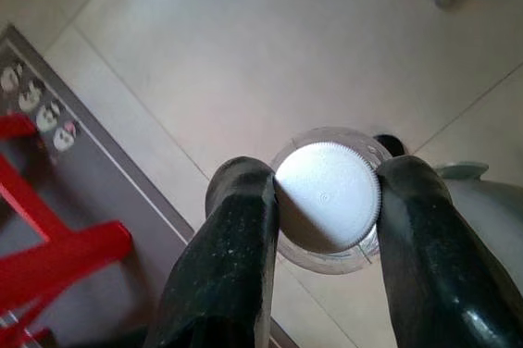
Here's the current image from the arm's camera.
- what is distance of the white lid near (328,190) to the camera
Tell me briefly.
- It's 8.8 cm away.
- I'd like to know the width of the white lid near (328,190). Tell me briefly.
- Close to 2.4 cm.
